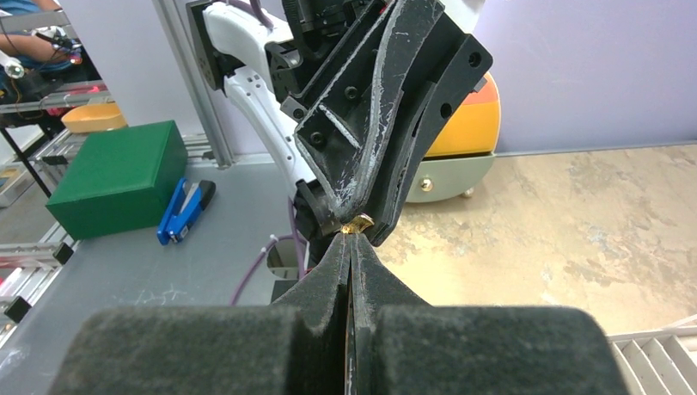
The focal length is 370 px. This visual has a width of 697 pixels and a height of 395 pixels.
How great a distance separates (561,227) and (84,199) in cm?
77.0

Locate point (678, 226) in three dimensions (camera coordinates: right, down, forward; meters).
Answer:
(0.501, 0.044, 0.551)

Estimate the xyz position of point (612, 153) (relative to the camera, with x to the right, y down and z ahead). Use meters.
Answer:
(0.505, -0.084, 0.701)

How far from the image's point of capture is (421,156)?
17.1 cm

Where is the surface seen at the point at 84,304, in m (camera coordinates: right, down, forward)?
(-0.399, 0.161, 0.563)

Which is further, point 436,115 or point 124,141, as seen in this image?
point 124,141

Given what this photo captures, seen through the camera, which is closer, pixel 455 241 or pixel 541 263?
pixel 541 263

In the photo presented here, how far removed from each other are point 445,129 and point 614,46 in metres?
0.370

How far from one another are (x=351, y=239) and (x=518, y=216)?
0.548 meters

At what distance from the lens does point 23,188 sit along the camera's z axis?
223.3 centimetres

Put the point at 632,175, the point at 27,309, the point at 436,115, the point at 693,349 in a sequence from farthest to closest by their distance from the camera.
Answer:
the point at 632,175
the point at 27,309
the point at 693,349
the point at 436,115

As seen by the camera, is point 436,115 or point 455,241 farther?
point 455,241

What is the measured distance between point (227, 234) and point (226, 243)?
0.022 meters

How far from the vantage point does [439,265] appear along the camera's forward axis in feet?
1.807

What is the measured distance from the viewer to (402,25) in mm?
173

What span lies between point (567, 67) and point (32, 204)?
8.559 ft

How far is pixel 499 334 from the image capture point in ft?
0.107

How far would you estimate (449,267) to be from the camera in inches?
21.51

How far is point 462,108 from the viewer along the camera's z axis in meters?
0.548

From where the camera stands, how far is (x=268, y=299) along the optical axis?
1.744ft

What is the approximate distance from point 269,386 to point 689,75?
0.931 metres

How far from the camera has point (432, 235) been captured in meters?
0.596

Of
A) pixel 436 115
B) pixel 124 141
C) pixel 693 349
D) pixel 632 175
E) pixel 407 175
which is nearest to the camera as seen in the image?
pixel 407 175
